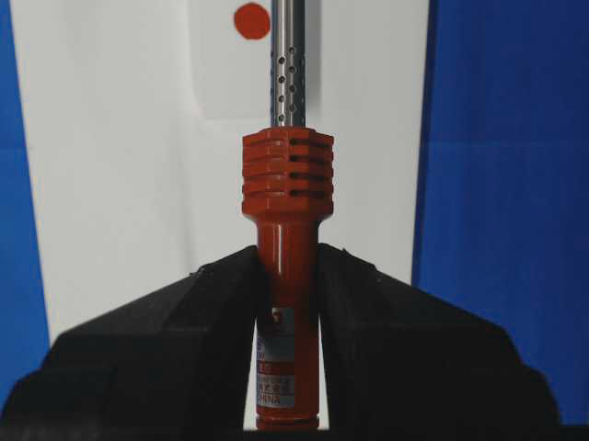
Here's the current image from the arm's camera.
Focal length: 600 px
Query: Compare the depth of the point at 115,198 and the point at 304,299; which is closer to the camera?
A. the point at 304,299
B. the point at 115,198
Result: A
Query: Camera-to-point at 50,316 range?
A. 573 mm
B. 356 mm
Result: B
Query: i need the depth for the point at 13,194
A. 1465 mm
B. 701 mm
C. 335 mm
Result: C
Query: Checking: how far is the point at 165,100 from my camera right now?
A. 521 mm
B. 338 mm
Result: B
